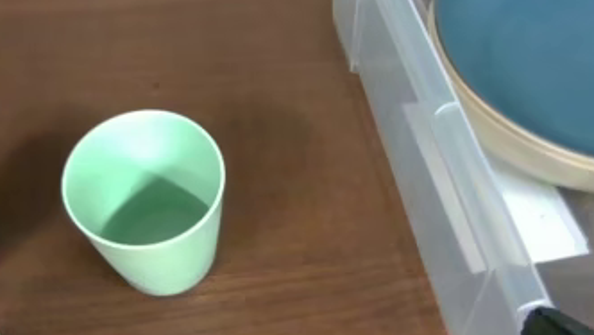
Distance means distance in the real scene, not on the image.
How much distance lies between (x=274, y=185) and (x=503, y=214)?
0.596ft

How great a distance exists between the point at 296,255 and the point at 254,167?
0.07 m

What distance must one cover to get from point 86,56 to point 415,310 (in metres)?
0.29

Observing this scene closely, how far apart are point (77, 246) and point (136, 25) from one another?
0.623ft

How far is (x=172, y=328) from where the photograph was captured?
31.4cm

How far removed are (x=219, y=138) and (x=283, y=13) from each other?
0.13 metres

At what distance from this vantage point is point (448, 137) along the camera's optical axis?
0.751ft

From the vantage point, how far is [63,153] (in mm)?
374

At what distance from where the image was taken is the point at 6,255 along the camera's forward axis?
333 mm

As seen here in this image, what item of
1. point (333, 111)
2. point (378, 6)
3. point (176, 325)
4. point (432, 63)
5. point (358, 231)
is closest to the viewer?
point (432, 63)

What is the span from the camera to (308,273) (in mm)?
336

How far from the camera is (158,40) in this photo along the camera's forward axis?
0.43 metres

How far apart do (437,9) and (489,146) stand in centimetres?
8.9

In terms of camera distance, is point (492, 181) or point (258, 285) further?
point (258, 285)

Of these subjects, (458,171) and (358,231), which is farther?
(358,231)

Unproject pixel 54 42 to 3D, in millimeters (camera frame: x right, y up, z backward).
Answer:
(-188, 97, -432)

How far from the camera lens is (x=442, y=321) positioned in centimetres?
32.4

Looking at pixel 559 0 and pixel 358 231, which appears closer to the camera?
pixel 358 231

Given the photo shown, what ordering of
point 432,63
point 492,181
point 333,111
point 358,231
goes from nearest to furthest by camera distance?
1. point 492,181
2. point 432,63
3. point 358,231
4. point 333,111

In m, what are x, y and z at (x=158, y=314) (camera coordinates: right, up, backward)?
(-0.077, -0.080, -0.318)

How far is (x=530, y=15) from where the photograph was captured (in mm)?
417

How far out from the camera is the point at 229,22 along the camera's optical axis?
0.45 meters

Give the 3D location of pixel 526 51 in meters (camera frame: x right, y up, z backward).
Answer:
(0.156, 0.080, -0.408)
